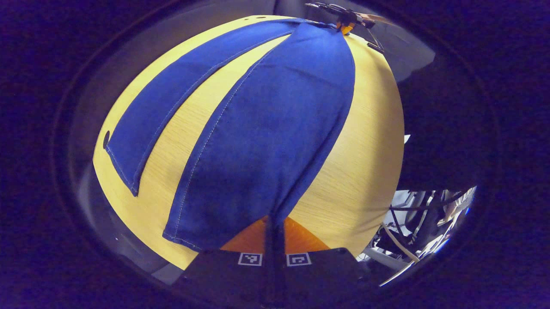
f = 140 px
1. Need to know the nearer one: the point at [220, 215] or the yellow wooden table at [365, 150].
The point at [220, 215]
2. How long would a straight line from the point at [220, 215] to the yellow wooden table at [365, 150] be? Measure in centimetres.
20.8 centimeters
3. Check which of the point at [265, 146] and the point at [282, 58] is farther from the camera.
The point at [282, 58]
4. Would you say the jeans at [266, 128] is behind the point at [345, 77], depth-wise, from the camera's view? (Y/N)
N
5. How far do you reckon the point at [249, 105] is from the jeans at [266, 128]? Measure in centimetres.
4.3 centimeters
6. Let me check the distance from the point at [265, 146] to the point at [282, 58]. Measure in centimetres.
17.8 centimeters
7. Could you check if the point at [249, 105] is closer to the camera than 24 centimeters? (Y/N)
Y
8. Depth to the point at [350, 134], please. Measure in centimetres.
16.5 centimeters
